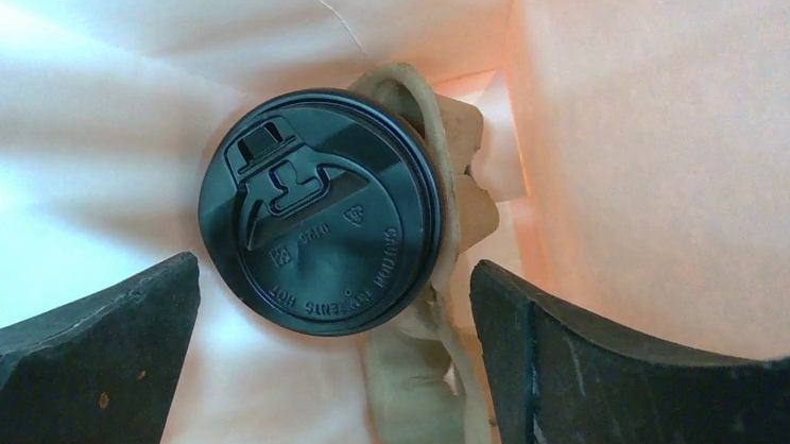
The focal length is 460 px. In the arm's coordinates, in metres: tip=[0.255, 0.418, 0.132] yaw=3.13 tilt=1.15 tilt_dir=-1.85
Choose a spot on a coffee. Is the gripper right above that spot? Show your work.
Coffee: at (324, 212)
Where the gripper would land: (323, 267)
Gap right in the image: about -0.001 m
Gap up in the image: about 0.018 m
Image right, in the arm's axes = (cos(yaw), sin(yaw)) = (cos(3.13), sin(3.13)) = (-1.000, 0.012)
Image up, in the arm's axes = (-sin(yaw), cos(yaw)) = (-0.012, -1.000)
Move = gap right * image right + gap up * image up = -0.001 * (-1.000, 0.012) + 0.018 * (-0.012, -1.000) = (0.001, -0.018) m
New position = tip + move = (0.255, 0.418) + (0.001, -0.018) = (0.256, 0.400) m
Distance to move = sqrt(0.001^2 + (-0.018)^2) = 0.018 m
Lined up (within 0.02 m)? 0.018 < 0.02, so yes
